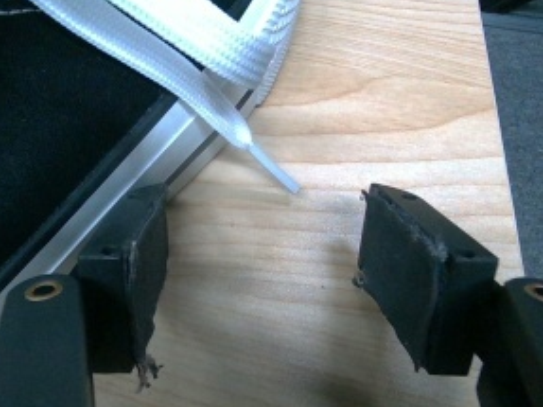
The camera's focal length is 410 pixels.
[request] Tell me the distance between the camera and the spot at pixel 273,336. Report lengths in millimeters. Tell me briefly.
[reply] Approximately 102 millimetres.
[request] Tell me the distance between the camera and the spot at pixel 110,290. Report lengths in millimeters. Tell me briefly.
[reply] Approximately 62 millimetres.
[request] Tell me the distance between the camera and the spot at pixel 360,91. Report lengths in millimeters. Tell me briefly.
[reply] Approximately 144 millimetres.
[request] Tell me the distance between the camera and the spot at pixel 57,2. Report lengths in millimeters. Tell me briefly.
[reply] Approximately 72 millimetres.
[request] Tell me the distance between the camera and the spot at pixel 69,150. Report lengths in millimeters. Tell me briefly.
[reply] Approximately 78 millimetres.
